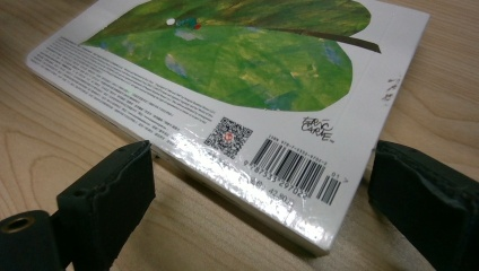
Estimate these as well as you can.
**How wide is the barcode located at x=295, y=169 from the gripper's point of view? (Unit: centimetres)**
1.1

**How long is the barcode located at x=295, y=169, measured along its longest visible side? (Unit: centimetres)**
2.1

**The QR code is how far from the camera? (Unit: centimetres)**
9.1

